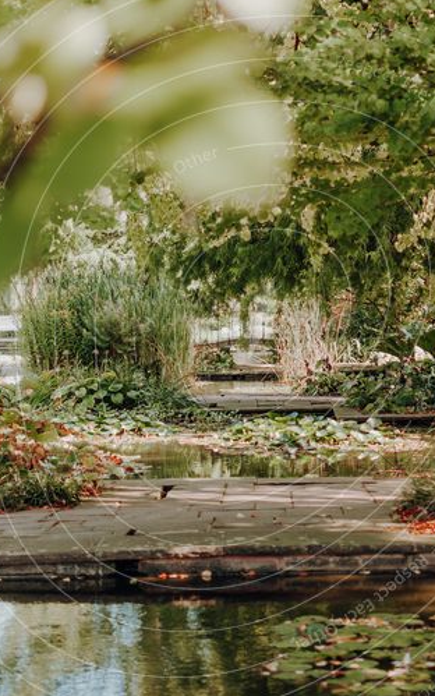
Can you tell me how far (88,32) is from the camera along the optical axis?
3.52 feet

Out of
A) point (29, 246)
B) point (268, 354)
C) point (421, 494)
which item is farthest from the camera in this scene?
point (268, 354)

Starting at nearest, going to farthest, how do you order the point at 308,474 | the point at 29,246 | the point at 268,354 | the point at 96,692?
1. the point at 29,246
2. the point at 96,692
3. the point at 308,474
4. the point at 268,354

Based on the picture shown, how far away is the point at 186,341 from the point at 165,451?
186 inches

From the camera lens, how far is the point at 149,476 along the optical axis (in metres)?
11.5

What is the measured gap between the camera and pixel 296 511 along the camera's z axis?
882cm

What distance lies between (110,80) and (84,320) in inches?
685

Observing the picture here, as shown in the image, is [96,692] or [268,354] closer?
[96,692]

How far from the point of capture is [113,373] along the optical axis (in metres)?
17.4

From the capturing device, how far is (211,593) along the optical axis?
23.3 ft

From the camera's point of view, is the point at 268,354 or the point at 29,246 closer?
the point at 29,246

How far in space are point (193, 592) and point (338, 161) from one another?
14.8 ft

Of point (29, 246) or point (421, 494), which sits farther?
point (421, 494)

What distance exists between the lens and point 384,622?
6.30 metres

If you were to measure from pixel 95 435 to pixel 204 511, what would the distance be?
579 cm

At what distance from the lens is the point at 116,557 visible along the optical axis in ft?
24.7

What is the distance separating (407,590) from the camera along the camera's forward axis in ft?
23.1

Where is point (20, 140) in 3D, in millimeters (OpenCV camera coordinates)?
(-162, -171, 1034)

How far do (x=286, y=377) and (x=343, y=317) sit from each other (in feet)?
4.59

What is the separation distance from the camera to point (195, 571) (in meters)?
7.46

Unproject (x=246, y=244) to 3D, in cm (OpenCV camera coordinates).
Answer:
(45, -162, 1963)

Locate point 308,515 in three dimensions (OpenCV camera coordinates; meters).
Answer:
(0.63, 1.15, 8.58)

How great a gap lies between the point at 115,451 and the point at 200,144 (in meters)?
12.3
